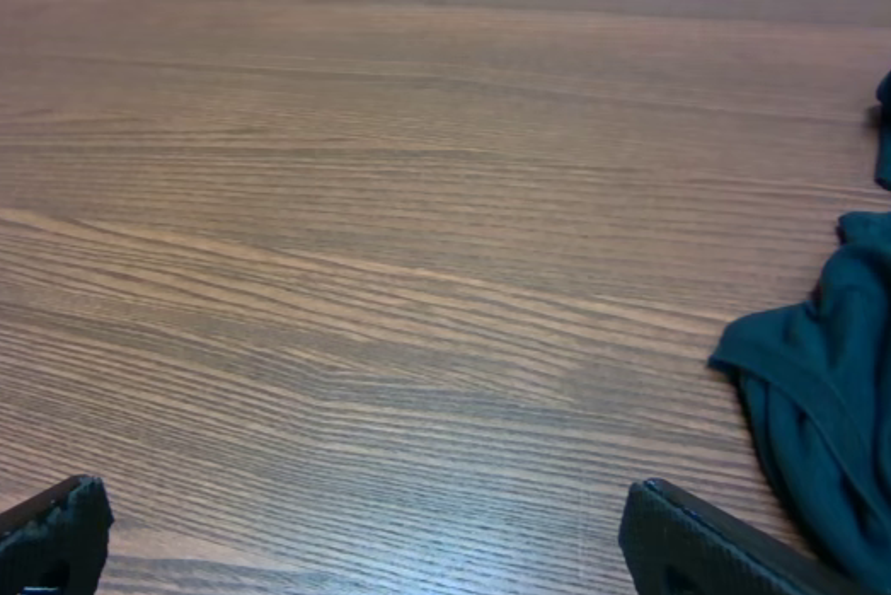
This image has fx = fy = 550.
Q1. Which side of the fingers is the dark cloth at pixel [815, 357] on, and how far over in centimetres?
A1. 18.6 to the right

Q2. Project the fingertip-to-dark cloth at pixel [815, 357] vector onto the approach axis: how long is it in centimetres?
A2. 12.7

